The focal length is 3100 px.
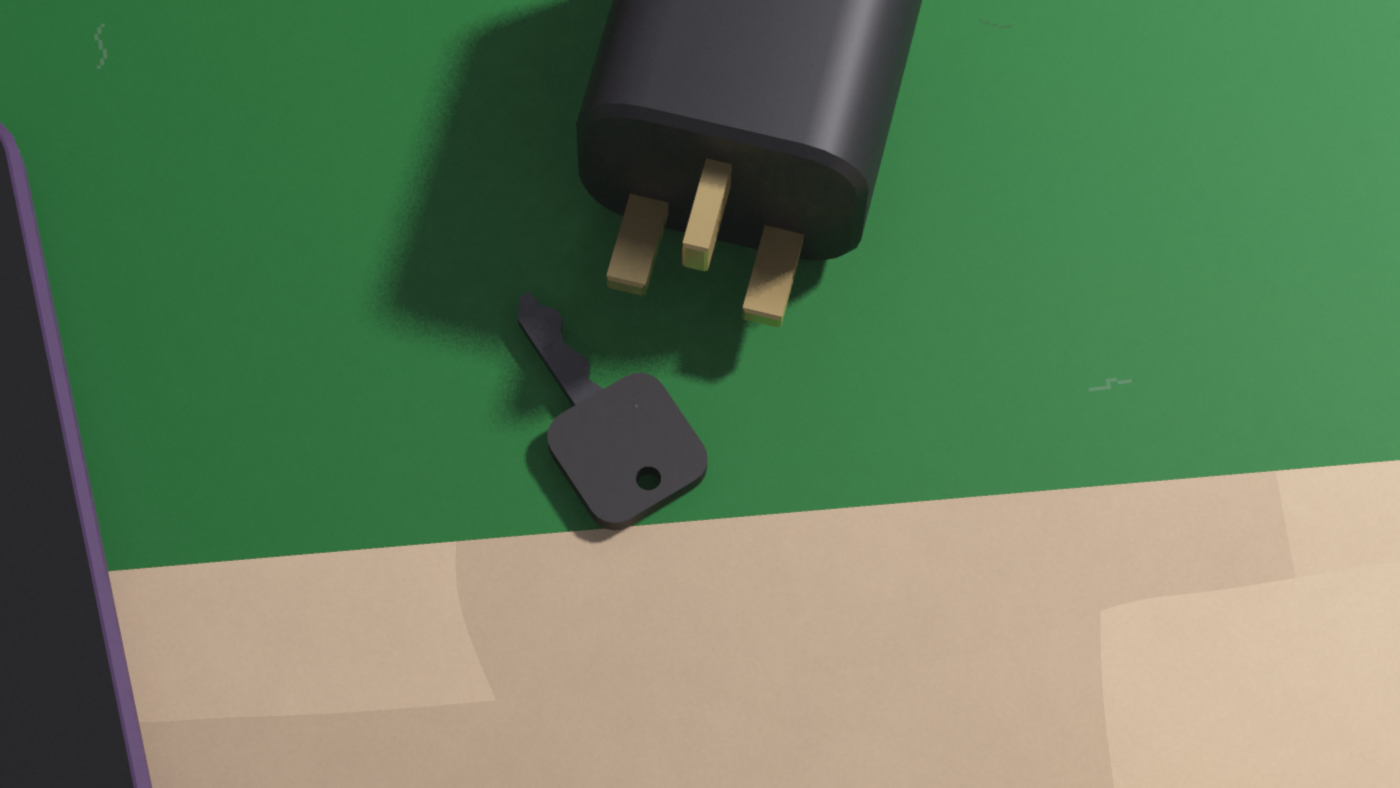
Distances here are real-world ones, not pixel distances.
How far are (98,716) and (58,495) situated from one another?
3.6 centimetres

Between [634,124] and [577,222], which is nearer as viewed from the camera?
[634,124]

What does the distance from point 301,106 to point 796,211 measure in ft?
0.29

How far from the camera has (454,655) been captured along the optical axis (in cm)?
47.6

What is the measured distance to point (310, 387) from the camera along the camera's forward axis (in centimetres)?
49.2

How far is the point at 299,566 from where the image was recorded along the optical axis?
1.577ft

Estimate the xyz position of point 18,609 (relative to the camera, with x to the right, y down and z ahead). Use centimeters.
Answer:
(-10.3, 3.3, 46.9)

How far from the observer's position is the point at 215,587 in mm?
479

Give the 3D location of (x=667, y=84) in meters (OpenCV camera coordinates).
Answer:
(-0.005, -0.047, 0.468)

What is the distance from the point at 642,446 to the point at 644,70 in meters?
0.06

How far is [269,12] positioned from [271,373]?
0.07 metres

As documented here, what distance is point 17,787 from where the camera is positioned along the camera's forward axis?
0.46m

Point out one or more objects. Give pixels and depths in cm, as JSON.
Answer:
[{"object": "key", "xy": [613, 431], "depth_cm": 48.6}]

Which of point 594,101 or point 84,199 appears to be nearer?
point 594,101

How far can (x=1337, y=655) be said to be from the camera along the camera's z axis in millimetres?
478

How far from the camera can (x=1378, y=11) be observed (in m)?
0.52

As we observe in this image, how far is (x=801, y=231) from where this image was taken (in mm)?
490
